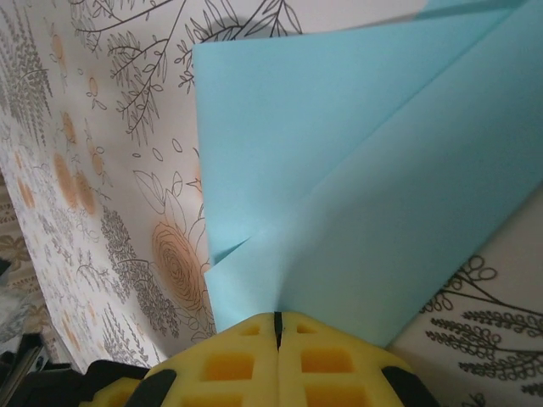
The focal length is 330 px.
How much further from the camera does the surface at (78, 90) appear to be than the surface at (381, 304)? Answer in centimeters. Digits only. 9.3
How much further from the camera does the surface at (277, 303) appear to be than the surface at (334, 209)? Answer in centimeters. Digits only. 2.2
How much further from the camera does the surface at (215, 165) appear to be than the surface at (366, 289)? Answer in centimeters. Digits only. 2.5
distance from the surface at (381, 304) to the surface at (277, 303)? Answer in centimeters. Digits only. 3.2
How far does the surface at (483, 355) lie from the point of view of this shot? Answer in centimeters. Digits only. 5.7
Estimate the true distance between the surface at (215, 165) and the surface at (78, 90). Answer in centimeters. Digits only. 11.3
